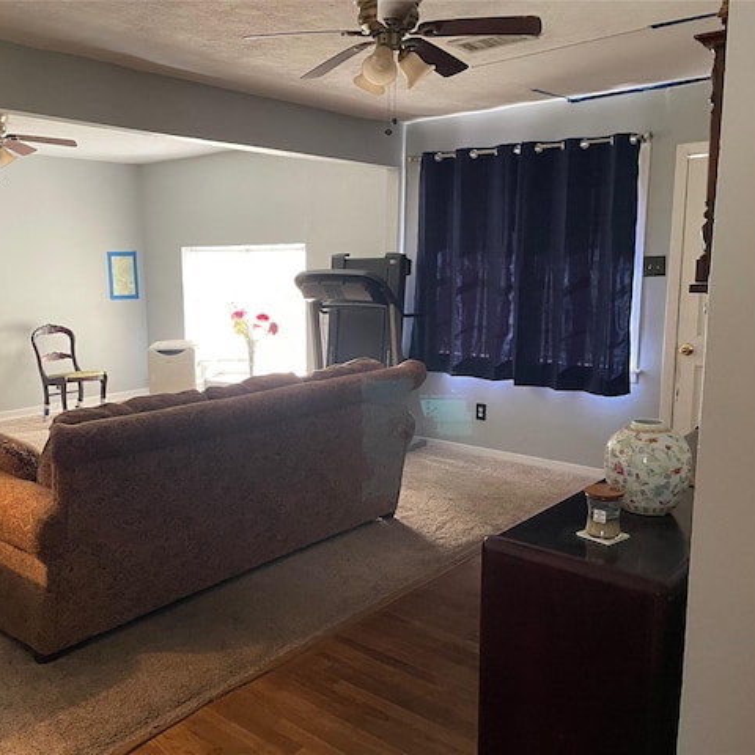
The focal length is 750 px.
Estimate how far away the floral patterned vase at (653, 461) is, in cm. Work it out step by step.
Endpoints: (648, 419), (648, 516)
Real size ≈ 21.9 cm
Size in pixels = 516 - 419 = 97 px
Depth = focal length * real size / size in pixels = 750 * 21.9 / 97 = 169.3 cm
